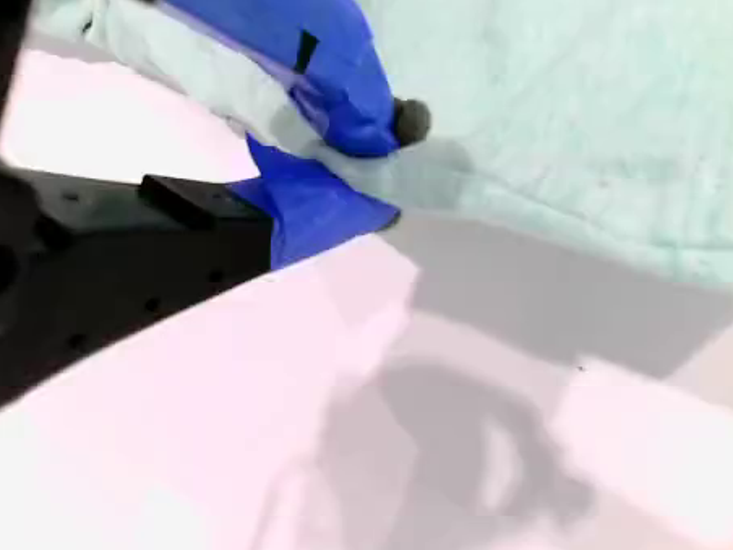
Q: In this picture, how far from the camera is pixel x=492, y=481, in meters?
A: 0.133 meters.
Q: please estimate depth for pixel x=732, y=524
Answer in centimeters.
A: 10.5 centimeters.
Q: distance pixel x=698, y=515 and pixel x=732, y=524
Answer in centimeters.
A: 0.5 centimeters.
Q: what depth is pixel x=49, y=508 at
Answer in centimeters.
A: 21.1 centimeters.
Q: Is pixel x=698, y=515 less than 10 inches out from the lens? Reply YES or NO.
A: YES.
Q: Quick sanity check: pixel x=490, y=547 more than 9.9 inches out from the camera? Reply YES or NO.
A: NO.
